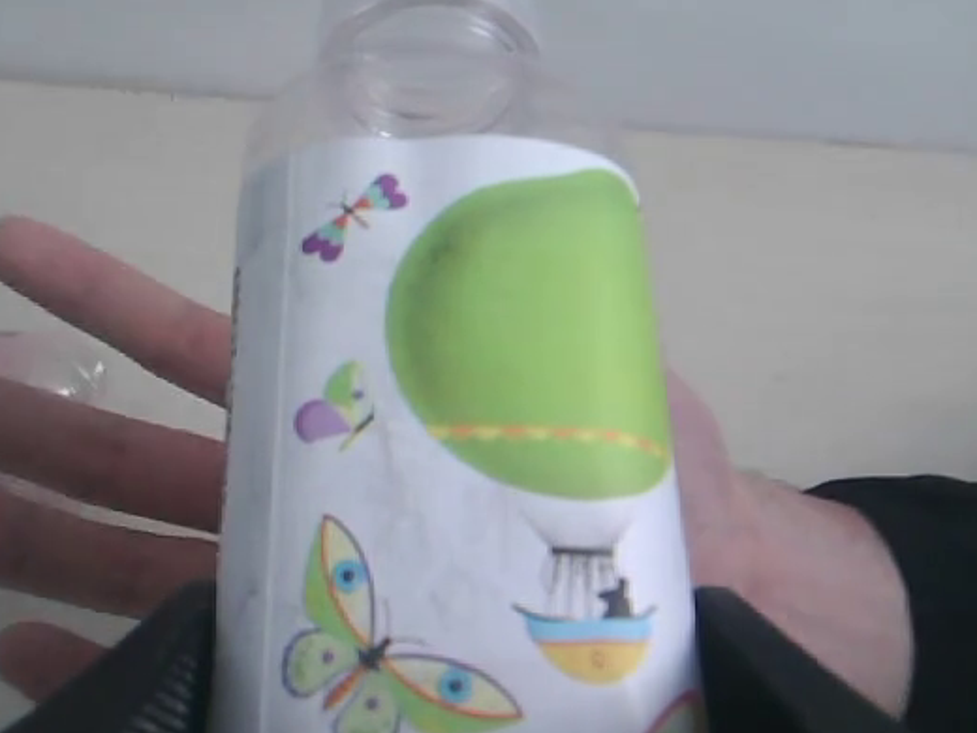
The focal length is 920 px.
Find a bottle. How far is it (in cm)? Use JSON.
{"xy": [459, 696], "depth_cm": 8.7}
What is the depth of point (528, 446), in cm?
9.6
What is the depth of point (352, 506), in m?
0.094
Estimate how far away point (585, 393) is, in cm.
10.0
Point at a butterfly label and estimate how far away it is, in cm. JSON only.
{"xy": [325, 243], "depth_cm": 10.6}
